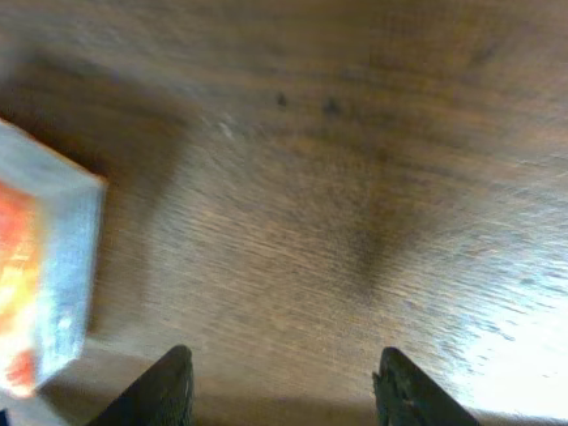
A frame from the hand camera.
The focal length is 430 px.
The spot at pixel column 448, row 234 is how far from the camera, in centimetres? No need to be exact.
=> 10
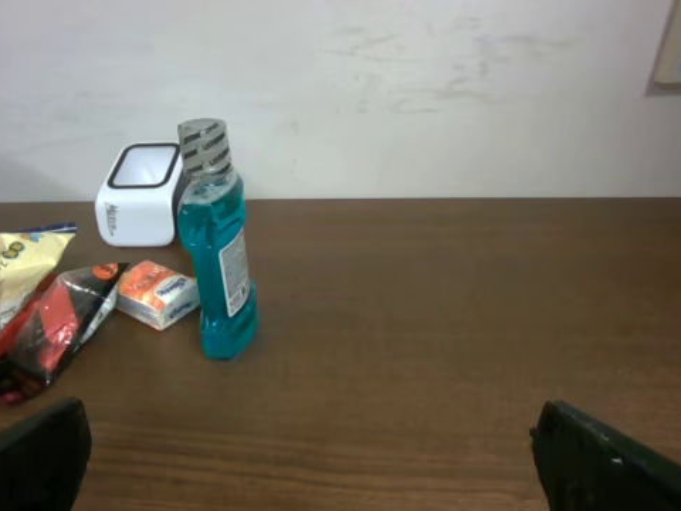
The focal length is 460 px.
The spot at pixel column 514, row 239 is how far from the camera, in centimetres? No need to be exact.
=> 52
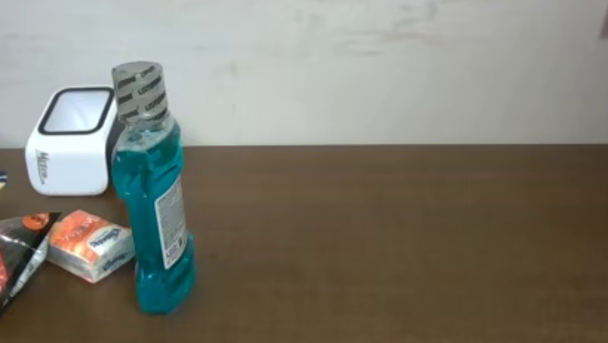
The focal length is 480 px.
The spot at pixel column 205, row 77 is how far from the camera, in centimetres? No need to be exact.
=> 60
